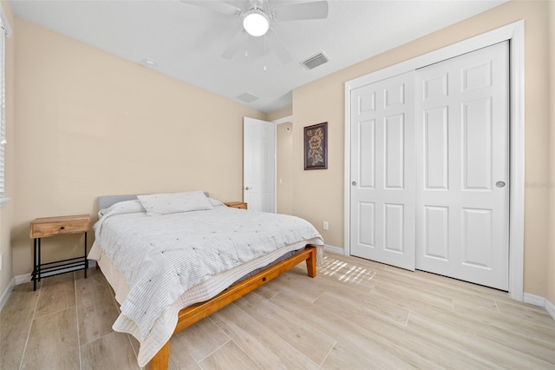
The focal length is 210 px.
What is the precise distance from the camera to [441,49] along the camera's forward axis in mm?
2223

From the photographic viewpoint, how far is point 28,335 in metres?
1.37

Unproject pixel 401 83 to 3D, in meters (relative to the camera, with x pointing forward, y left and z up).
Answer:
(2.51, -1.49, 1.22)

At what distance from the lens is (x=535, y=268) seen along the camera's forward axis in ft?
5.82

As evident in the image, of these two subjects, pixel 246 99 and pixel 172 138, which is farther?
pixel 246 99

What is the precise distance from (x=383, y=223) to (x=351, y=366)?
1838 mm

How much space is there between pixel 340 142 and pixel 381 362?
2491mm

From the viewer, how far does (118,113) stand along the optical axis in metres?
2.74

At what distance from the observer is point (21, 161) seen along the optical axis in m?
2.13

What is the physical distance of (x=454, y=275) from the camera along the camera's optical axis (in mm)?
2193

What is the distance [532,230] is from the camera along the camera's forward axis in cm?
179

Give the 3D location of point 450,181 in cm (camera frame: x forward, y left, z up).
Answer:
(222, -184, 3)

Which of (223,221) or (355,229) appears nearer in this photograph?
(223,221)

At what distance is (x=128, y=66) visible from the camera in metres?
2.81

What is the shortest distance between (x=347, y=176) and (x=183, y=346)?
100 inches

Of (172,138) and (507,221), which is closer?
(507,221)

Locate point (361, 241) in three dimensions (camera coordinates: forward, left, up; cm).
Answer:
(285, -114, -78)

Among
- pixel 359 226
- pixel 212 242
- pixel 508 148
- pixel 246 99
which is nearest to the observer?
pixel 212 242

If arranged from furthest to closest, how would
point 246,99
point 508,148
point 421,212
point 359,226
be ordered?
1. point 246,99
2. point 359,226
3. point 421,212
4. point 508,148

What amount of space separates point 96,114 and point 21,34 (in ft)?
2.91

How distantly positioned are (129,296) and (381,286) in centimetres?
210

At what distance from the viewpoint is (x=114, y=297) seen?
188 cm

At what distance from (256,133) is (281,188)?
4.62ft
